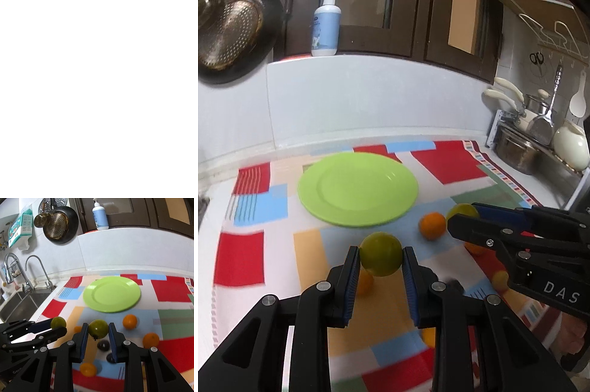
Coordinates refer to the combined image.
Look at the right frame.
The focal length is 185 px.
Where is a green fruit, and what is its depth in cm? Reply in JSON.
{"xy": [381, 254], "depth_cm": 10.9}
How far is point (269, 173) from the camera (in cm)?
35.6
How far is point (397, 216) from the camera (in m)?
0.276
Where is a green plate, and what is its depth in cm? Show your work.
Position in the image: (357, 188)
Edges: (297, 189), (418, 189)
Apparent span = 418 - 297 = 121 px
Real span ≈ 21.6 cm
Distance = focal length * real span / apparent span = 185 * 21.6 / 121 = 33.0 cm
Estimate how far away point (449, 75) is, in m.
0.402
